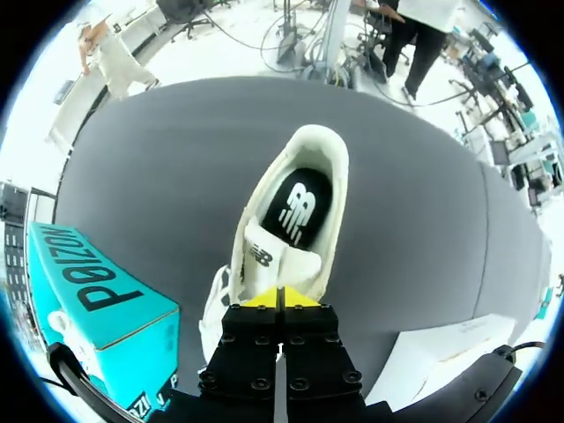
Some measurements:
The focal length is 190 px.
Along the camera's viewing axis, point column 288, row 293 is 10.5 centimetres out.
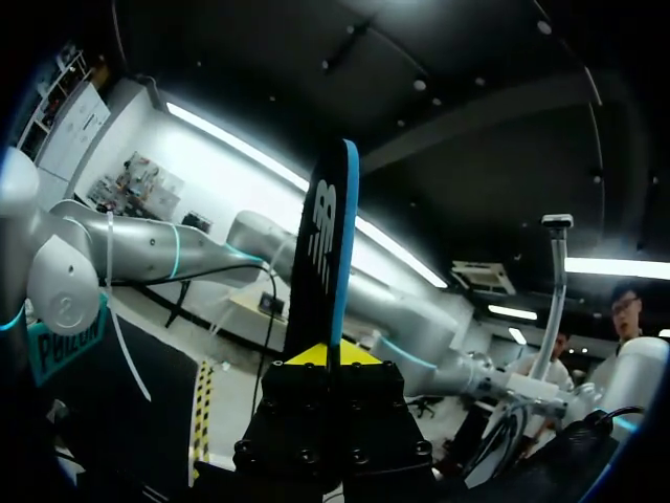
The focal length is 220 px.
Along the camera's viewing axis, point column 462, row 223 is 311.0 centimetres out.
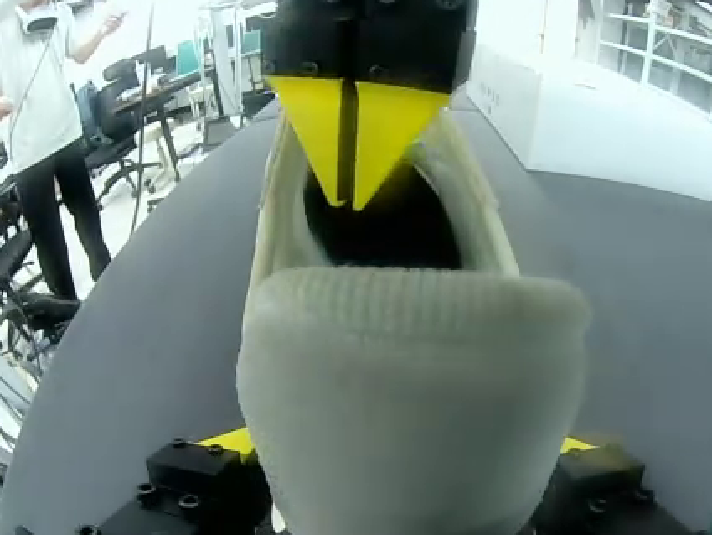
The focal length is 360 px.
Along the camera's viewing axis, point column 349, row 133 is 8.5 centimetres out.
